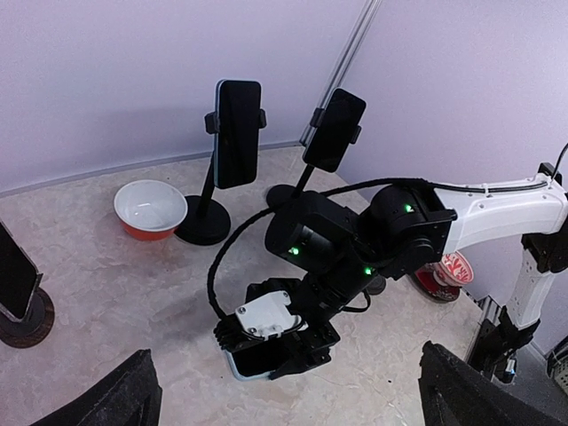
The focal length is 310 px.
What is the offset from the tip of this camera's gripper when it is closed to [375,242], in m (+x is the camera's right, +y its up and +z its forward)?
(0.085, 0.023, 0.194)

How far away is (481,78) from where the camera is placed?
0.611m

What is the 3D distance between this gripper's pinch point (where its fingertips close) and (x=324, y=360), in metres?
0.278

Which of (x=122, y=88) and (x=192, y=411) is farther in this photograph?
(x=122, y=88)

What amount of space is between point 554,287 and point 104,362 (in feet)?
3.112

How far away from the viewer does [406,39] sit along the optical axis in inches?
27.99

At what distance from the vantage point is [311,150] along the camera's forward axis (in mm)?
536

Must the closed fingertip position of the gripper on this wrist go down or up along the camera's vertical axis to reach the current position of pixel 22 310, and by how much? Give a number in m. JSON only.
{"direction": "down", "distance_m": 0.054}

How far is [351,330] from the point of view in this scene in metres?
0.484

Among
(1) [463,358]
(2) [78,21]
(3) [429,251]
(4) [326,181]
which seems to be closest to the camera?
(3) [429,251]

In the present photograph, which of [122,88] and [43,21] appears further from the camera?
[122,88]

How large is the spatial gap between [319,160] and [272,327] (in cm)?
33.0

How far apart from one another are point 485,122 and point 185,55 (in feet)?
2.263

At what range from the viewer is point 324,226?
27.7 cm

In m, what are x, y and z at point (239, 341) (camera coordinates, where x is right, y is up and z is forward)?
(-0.045, -0.126, 0.291)

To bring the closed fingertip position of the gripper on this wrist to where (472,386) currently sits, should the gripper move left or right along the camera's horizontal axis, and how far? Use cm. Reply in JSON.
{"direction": "right", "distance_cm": 4.7}

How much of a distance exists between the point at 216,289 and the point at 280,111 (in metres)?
0.553

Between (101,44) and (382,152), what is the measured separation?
741 mm

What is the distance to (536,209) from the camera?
26.8cm

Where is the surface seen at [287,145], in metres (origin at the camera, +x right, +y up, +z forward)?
(0.006, 0.203, 0.934)

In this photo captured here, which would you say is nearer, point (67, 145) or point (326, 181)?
point (67, 145)

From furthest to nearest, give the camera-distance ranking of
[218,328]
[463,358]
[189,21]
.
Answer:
1. [463,358]
2. [189,21]
3. [218,328]

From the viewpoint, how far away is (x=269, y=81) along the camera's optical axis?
720 mm

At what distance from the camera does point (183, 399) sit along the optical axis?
31.1 centimetres

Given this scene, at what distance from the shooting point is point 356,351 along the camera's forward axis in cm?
45.6

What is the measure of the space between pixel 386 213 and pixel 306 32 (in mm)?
595

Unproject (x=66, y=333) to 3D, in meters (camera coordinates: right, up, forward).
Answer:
(-0.272, -0.149, 0.304)
